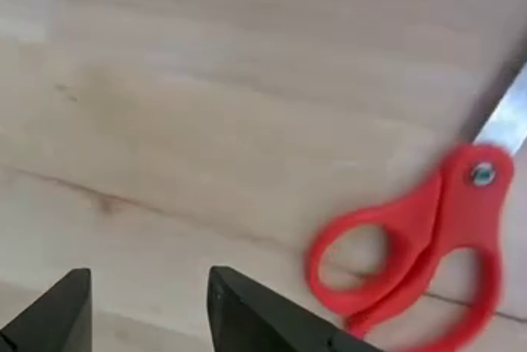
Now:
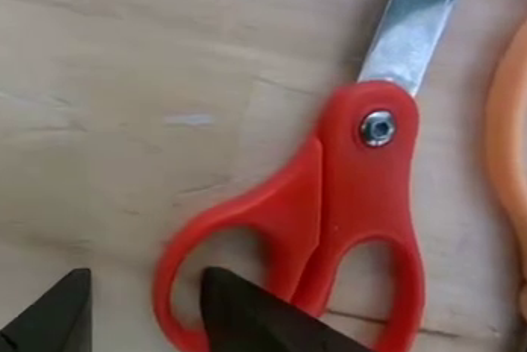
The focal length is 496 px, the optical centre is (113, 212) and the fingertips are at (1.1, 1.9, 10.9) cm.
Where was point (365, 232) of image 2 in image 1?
[464, 242]
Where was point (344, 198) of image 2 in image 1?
[451, 217]
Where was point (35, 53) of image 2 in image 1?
[247, 121]
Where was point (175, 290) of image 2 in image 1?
[321, 267]
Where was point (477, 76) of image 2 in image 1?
out of view
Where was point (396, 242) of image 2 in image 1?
[486, 251]
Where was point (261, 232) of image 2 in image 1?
[388, 233]
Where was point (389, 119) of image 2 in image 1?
[492, 169]
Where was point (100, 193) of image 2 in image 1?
[278, 203]
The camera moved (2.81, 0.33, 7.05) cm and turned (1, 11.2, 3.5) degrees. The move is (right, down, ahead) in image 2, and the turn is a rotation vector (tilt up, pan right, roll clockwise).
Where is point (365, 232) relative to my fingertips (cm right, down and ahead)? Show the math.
Same point in image 1: (464, 242)
Lens distortion: small, but the shift is too small to rely on once the turn is undone
Depth by eye ≈ 10.4 cm
Right of the camera = (x − centre x) × depth / focal length = (365 − 113) × 10.4 / 496 = 5.3 cm
Down from the camera = (y − centre y) × depth / focal length = (232 − 212) × 10.4 / 496 = 0.4 cm
From the fingertips = (right, down, depth) − fingertips = (5.3, 0.4, 10.4) − (1.1, 1.9, 10.9) = (4.2, -1.5, -0.5) cm
Between the fingers? maybe
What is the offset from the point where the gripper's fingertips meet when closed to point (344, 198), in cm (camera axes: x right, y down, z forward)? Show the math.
Same point in image 1: (451, 217)
Lens distortion: small, but the shift is too small to rely on once the turn is undone
Depth by eye ≈ 10.2 cm
Right of the camera = (x − centre x) × depth / focal length = (344 − 113) × 10.2 / 496 = 4.8 cm
Down from the camera = (y − centre y) × depth / focal length = (198 − 212) × 10.2 / 496 = -0.3 cm
From the fingertips = (right, down, depth) − fingertips = (4.8, -0.3, 10.2) − (1.1, 1.9, 10.9) = (3.7, -2.2, -0.7) cm
Between the fingers? no
